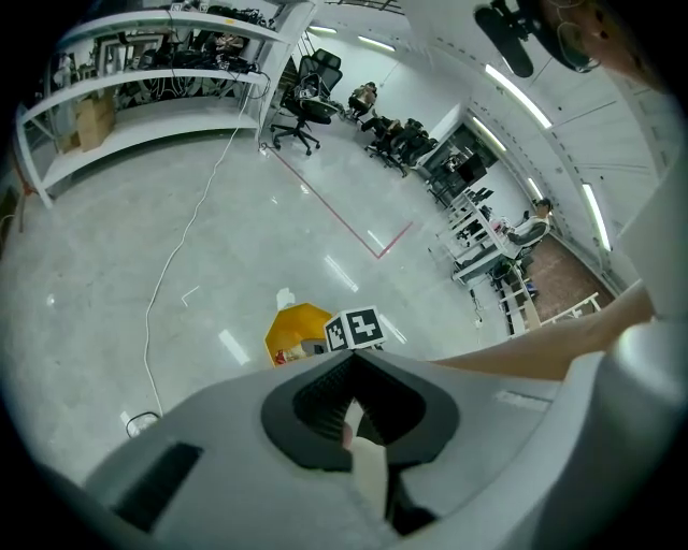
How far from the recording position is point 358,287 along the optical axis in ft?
3.368

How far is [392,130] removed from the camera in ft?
8.401

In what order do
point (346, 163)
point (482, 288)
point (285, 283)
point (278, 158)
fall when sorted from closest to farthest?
point (285, 283)
point (278, 158)
point (346, 163)
point (482, 288)

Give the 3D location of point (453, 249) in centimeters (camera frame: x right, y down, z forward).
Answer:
(190.5, -43.6, 269.4)

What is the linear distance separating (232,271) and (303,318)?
16.76 inches

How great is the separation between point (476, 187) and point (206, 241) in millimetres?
7001

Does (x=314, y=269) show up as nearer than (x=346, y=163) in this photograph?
Yes

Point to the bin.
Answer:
(289, 328)

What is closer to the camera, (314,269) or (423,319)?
(314,269)

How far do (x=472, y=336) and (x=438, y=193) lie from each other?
4408mm

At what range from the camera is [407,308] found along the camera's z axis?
1.183m

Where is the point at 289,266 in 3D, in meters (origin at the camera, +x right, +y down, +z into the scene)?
(-0.322, -0.034, 0.839)

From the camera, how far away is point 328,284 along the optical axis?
3.015 ft

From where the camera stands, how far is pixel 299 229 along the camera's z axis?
1002 mm

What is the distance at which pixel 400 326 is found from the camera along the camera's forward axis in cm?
105.3

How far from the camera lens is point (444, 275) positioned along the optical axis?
73.76 inches

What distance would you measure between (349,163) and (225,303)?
2.357m

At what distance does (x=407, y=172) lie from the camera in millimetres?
3881
